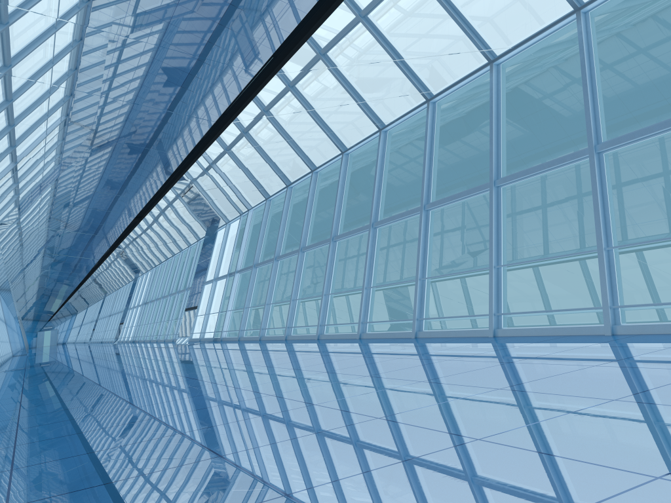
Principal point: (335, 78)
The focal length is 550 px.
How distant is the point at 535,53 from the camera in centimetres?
5571

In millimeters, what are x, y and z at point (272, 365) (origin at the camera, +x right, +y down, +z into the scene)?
(-904, 4095, 7928)

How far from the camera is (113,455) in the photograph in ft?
11.1

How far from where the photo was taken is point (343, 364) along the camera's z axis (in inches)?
269

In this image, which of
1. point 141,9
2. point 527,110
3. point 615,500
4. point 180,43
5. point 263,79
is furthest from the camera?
point 527,110

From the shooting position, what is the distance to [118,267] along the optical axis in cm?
2893

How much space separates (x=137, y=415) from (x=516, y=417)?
11.2 ft

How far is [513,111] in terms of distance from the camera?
52411mm

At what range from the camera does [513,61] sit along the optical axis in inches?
2158

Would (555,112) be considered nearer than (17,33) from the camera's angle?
No

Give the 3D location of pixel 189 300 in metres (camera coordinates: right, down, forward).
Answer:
(-5.58, 8.52, 21.25)

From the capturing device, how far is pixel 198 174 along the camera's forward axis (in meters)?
12.0

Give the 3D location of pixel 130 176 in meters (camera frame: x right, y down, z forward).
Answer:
(-4.36, 2.08, 11.77)

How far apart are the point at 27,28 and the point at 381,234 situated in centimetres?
3519

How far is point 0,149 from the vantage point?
1059 cm

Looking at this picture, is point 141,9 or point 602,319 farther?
point 602,319

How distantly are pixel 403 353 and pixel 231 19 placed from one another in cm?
485

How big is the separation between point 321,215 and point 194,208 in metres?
22.1

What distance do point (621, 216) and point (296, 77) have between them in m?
52.3

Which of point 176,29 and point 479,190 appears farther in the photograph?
point 479,190

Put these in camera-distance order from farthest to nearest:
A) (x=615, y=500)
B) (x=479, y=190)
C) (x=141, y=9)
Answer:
(x=479, y=190), (x=141, y=9), (x=615, y=500)

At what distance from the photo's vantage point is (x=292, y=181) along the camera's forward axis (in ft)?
57.6

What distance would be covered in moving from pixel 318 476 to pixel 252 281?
17.1 metres
